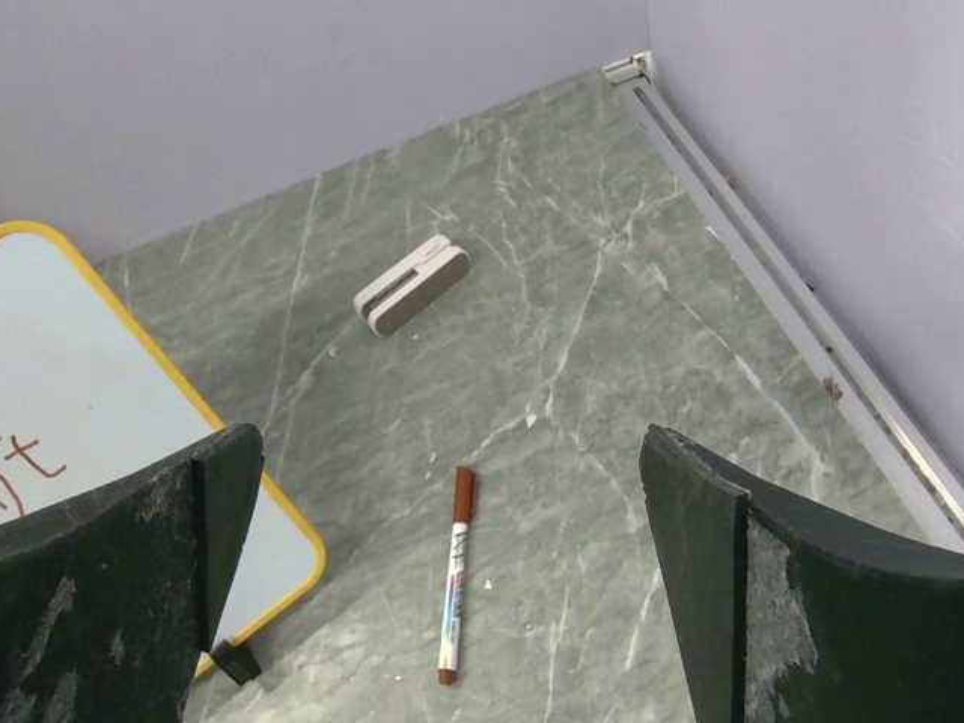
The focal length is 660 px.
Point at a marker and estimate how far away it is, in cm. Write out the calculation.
Pixel: (466, 481)
Opposite edges: (447, 684), (468, 467)
Size in pixels = √((468 − 447)² + (684 − 467)²) = 218 px
Physical size ≈ 14.0 cm
Distance = focal length × physical size ÷ size in pixels = 660 × 14.0 ÷ 218 = 42.4 cm
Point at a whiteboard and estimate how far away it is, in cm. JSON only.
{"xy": [9, 395], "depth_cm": 36.0}
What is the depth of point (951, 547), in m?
0.374
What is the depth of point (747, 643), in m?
0.092
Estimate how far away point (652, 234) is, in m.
0.556
